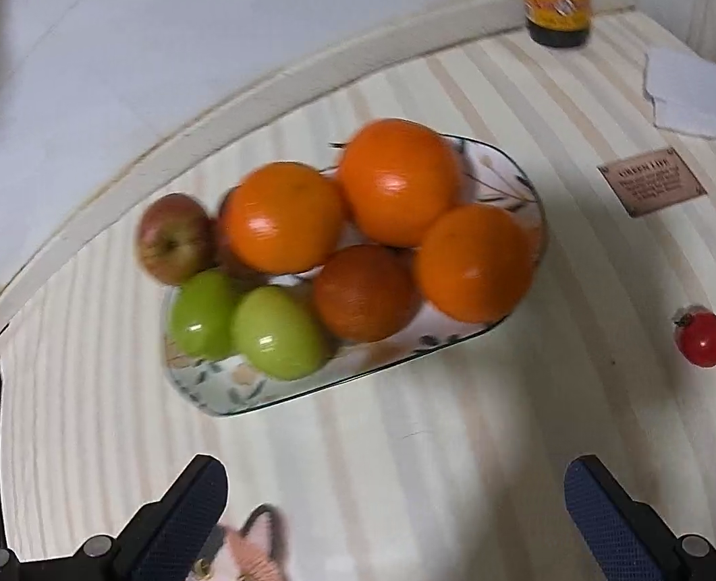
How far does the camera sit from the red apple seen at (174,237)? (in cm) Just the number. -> 25.5
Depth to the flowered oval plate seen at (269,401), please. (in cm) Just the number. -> 23.6
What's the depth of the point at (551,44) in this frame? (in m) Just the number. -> 0.310
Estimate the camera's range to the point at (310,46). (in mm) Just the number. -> 347
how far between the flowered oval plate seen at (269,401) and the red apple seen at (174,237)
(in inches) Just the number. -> 4.9
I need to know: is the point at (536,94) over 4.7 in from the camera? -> Yes.
